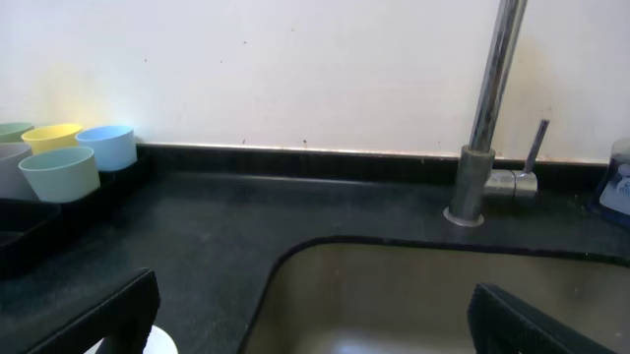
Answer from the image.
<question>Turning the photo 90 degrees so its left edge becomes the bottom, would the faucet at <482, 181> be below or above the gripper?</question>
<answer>Above.</answer>
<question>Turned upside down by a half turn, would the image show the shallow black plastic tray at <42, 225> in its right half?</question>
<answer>Yes.</answer>
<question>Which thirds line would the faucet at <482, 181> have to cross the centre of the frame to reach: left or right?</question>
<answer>Left.</answer>
